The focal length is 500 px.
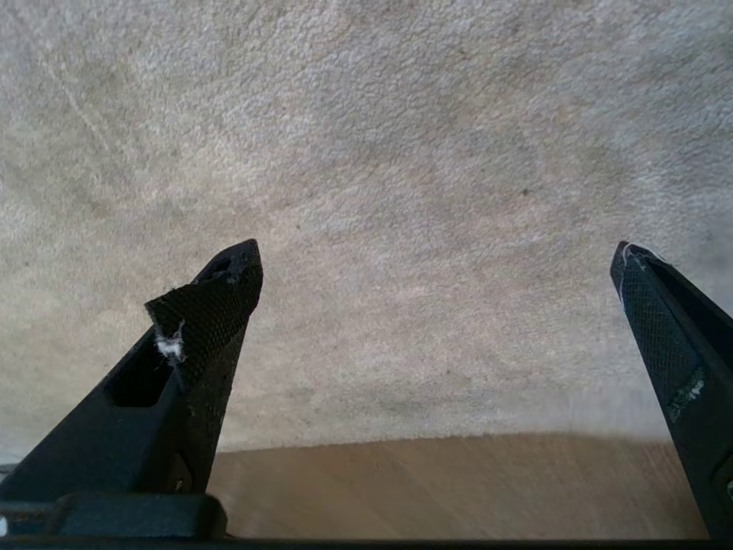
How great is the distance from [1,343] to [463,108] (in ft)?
2.15

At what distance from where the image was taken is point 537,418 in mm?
504

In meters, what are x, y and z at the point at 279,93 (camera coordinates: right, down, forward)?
(-0.052, -0.108, 0.303)

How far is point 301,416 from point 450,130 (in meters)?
0.42

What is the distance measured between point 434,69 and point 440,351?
25.6 centimetres

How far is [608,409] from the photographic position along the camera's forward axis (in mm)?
465

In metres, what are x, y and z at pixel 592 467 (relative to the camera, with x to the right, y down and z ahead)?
(0.260, 0.221, 0.554)

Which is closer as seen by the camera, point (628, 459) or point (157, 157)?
point (157, 157)

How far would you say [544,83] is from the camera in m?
0.26

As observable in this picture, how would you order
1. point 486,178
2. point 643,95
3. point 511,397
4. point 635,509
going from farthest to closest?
1. point 635,509
2. point 511,397
3. point 486,178
4. point 643,95

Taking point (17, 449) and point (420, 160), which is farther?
point (17, 449)

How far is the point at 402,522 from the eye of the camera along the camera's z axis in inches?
31.63

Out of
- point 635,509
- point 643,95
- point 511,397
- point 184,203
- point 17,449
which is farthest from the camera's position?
point 17,449

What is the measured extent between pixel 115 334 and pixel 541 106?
1.649 feet

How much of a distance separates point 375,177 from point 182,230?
0.18m

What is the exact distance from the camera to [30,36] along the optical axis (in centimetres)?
31.8

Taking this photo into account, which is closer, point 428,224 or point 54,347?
point 428,224

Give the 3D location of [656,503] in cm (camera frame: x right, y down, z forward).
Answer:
(35.3, 27.9, 58.1)

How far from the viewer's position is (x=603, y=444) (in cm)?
51.4

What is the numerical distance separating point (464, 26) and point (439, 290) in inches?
7.85

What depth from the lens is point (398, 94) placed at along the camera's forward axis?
0.938 ft

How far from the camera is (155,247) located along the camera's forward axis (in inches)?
17.26

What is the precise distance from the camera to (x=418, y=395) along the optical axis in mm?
511
